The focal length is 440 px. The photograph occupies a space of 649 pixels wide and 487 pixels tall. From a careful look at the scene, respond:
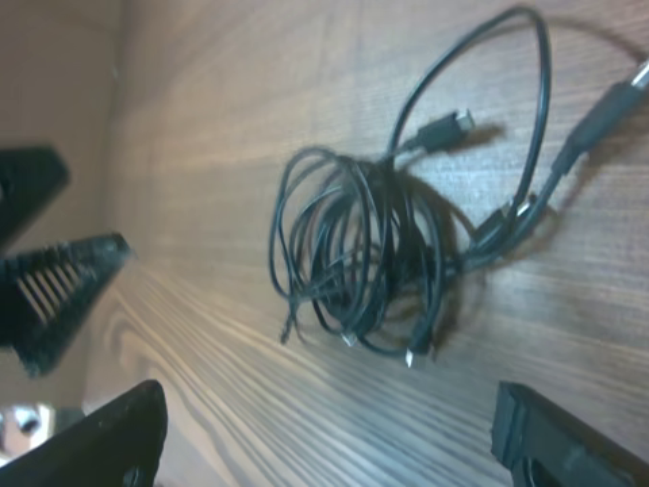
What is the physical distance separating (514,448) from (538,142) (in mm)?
134

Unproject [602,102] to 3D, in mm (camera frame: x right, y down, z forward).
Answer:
(103, -52, 157)

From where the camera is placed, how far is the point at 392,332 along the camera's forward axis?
23.7 centimetres

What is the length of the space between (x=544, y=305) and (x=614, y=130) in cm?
7.1

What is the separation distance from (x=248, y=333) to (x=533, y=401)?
0.975 ft

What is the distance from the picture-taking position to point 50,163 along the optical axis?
147 millimetres

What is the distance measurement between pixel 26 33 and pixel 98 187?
0.26m

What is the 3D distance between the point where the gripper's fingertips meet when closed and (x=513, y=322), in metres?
0.12

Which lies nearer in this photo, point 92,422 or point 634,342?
point 92,422

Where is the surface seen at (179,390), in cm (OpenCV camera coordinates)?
(-15.1, 15.3, 45.9)

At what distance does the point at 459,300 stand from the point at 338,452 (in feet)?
0.42

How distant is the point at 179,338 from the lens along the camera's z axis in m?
0.47

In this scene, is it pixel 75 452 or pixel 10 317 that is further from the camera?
pixel 10 317

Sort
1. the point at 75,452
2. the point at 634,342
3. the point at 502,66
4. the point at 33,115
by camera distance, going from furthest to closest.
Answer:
the point at 33,115 > the point at 502,66 > the point at 634,342 > the point at 75,452

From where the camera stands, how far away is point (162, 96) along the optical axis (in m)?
0.57

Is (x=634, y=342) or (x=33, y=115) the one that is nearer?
(x=634, y=342)

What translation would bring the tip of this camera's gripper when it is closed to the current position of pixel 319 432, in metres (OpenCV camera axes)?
(-0.005, 0.085, 0.183)

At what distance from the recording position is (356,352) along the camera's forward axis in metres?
0.26

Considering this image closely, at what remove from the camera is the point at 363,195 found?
231mm

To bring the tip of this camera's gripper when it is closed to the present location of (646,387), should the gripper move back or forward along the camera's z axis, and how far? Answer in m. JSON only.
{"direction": "forward", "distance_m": 0.051}

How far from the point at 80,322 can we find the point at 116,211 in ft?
1.73

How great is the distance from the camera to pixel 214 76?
1.474ft

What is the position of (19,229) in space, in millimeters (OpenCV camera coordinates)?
(-96, -4, 140)

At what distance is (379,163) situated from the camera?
0.25 m

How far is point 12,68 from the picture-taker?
70.4 cm

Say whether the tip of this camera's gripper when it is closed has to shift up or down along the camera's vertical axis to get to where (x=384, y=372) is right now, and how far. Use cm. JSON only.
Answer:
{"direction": "down", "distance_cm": 3.6}

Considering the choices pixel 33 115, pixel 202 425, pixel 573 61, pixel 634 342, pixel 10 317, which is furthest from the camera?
pixel 33 115
